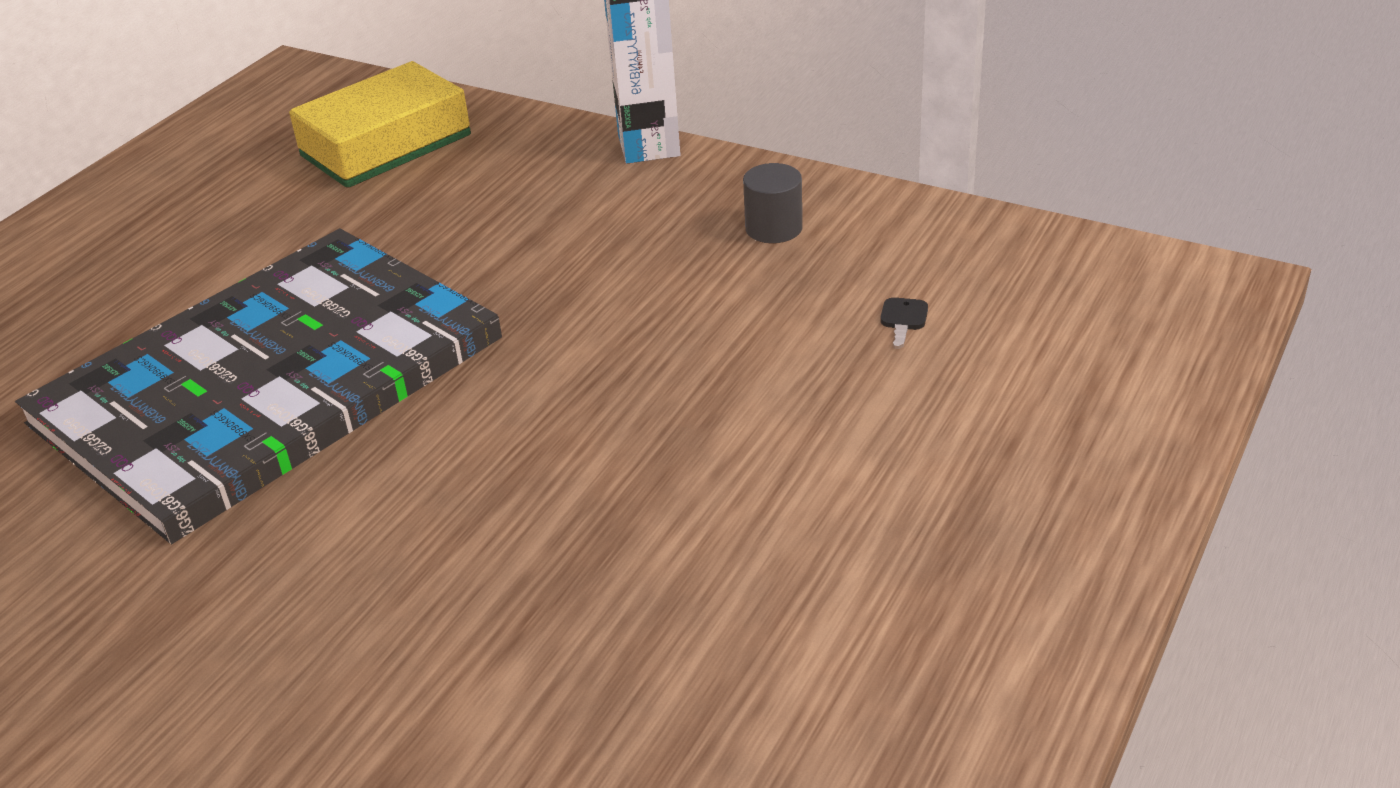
**Question:** Depth order question: does the sponge at 380,123 come after the book at 256,380 going away from the camera? Reply YES or NO.
**Answer:** YES

**Question:** what is distance of the key at 903,317 to the camera
Tell me briefly.
**Answer:** The key at 903,317 is at a depth of 931 mm.

**Question:** Find the distance between the cylinder at 773,202 and the camera. Tell me briefly.
**Answer:** In camera coordinates, the cylinder at 773,202 has a depth of 991 mm.

**Question:** Q: distance between the book at 256,380 and the key at 903,317? Tell me briefly.
**Answer:** The distance from the book at 256,380 to the key at 903,317 is 392 mm.

